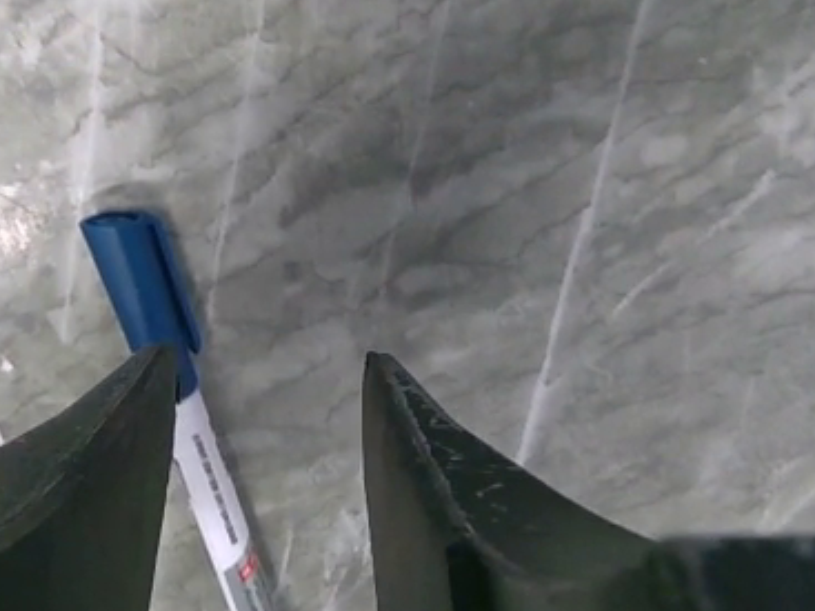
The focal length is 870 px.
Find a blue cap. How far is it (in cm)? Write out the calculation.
Position in the image: (132, 245)
Edges: (116, 315), (188, 286)
Apparent span = √((188 − 116)² + (315 − 286)²) = 78 px
Physical span ≈ 1.6 cm
Distance = focal length × physical span ÷ apparent span = 870 × 1.6 ÷ 78 = 17.8 cm
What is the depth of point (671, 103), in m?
0.18
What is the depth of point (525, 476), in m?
0.09
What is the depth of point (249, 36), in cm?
16.3
